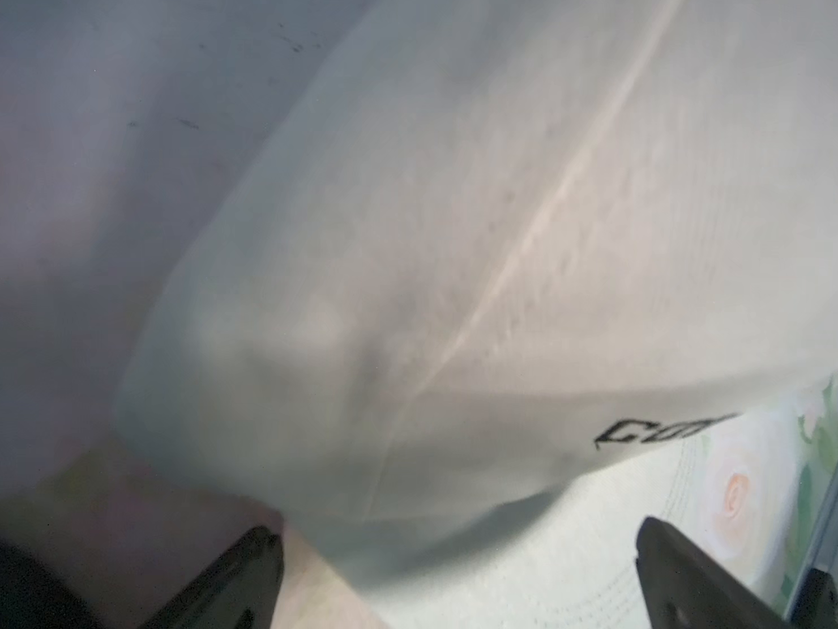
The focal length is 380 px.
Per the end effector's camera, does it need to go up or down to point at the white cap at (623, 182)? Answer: Up
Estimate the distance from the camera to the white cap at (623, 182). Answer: ~4.7 centimetres
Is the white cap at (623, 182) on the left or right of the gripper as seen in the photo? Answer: Right
